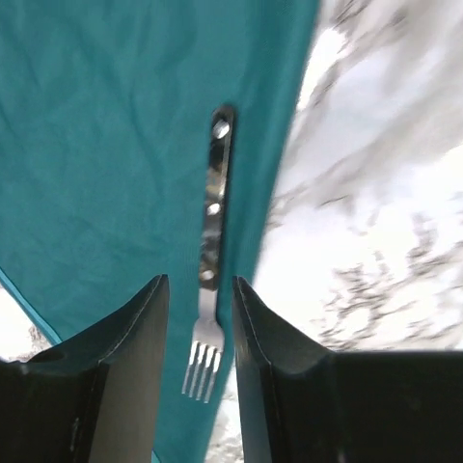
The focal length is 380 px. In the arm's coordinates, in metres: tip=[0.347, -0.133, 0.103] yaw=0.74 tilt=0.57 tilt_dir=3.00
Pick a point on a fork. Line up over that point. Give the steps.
Fork: pixel (207, 335)
Where the gripper would land: (259, 210)
Offset right in the picture ≈ -0.036 m
Offset up in the picture ≈ -0.106 m
Picture right, in the arm's axes = (cos(yaw), sin(yaw)) = (cos(0.74), sin(0.74)) = (0.738, 0.674)
Picture up, in the arm's axes = (-sin(yaw), cos(yaw)) = (-0.674, 0.738)
Move = offset right × picture right + offset up × picture up = -0.036 × (0.738, 0.674) + (-0.106) × (-0.674, 0.738) = (0.045, -0.102) m
New position = tip + move = (0.347, -0.133) + (0.045, -0.102) = (0.392, -0.235) m
Length of the move = √(0.045² + (-0.102)²) = 0.111 m
Lined up to begin with (within 0.02 m)? 0.111 ≥ 0.02, so no
